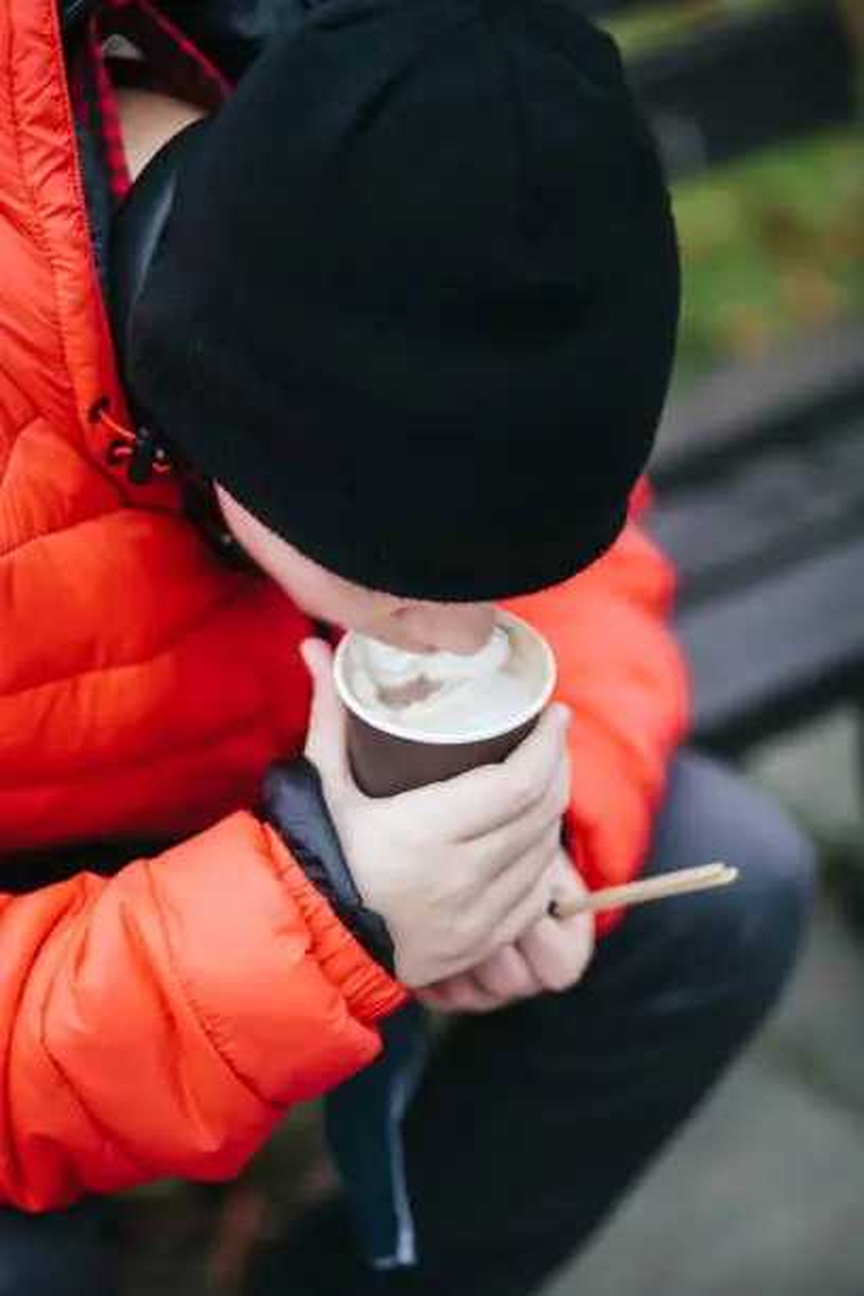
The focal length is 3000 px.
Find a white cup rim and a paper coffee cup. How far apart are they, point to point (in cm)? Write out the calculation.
White cup rim: at (450, 735), depth ≈ 108.9 cm
Paper coffee cup: at (439, 750), depth ≈ 110.9 cm
Difference across the image ≈ 0.7 cm
Depth difference = 110.9 − 108.9 = 2.0 cm
Total distance = √(difference across the image² + depth difference²) = √(0.7² + 2.0²) = 2.1 cm
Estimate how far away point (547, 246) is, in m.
1.032
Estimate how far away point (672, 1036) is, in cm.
137.3
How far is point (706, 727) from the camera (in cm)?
151.6
